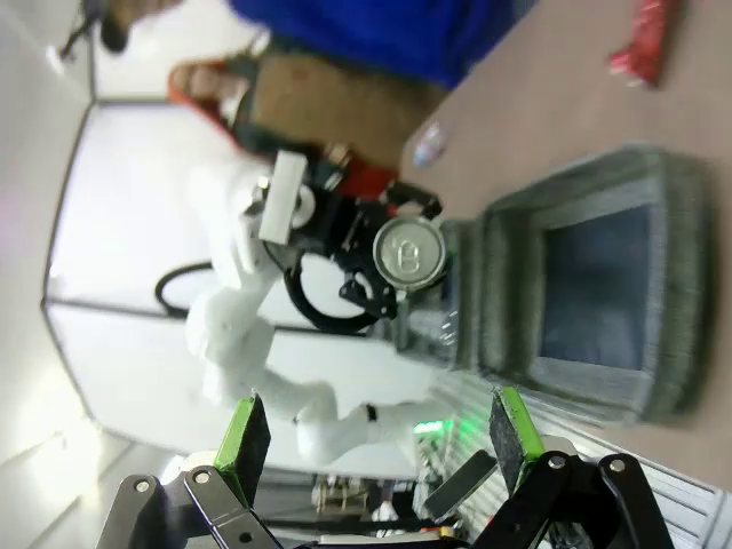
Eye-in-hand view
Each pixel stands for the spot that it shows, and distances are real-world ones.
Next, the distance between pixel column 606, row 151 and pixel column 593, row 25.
roughly 25.0 cm
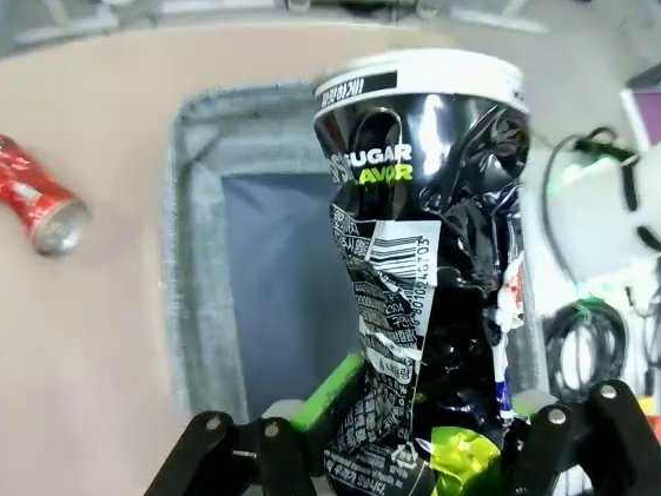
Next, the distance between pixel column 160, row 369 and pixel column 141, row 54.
roughly 28.7 cm
